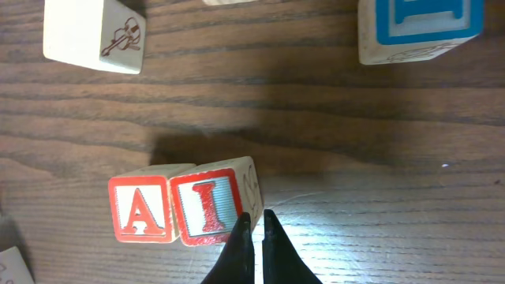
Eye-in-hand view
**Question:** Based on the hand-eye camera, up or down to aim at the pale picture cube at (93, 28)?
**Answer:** Up.

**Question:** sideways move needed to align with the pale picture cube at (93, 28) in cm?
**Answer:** 6.7 centimetres to the left.

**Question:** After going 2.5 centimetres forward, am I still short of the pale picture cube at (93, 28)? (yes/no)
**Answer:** Yes.

